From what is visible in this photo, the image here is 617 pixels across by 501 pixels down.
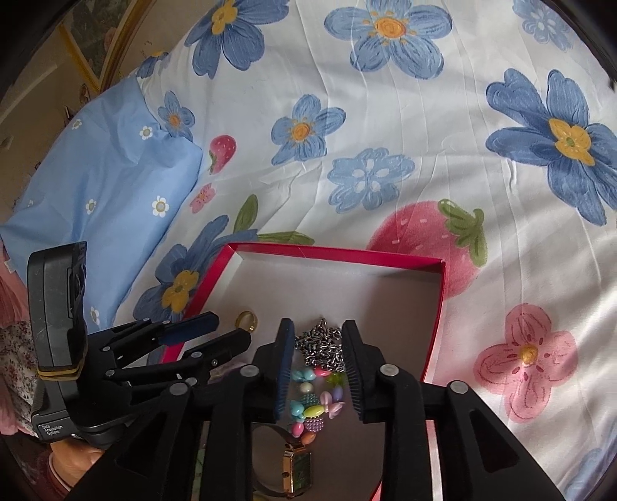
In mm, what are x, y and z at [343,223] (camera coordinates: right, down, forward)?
(34, -45, 261)

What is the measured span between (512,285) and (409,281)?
3.39 inches

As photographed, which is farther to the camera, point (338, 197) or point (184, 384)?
point (338, 197)

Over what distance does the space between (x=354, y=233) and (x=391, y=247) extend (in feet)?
0.152

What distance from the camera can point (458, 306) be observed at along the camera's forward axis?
151mm

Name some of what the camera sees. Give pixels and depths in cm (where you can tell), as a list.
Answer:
- gold ring (246, 320)
- colourful bead bracelet (316, 401)
- light blue pillow (103, 180)
- silver chain (322, 342)
- gold watch (297, 466): 10.4 cm

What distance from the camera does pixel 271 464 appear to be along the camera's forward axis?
4.74 inches

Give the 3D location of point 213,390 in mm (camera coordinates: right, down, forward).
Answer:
(-35, 45, 70)

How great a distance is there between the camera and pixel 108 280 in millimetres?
399

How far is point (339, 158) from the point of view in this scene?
0.306 meters

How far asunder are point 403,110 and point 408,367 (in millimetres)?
323

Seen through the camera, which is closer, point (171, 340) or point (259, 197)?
point (171, 340)

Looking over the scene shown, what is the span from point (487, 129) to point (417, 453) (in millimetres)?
344

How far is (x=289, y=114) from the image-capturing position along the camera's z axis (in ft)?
1.156

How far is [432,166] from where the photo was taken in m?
0.229

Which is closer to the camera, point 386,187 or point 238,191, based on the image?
point 386,187

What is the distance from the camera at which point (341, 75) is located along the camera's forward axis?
0.272m

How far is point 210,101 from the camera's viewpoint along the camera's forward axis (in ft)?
1.295
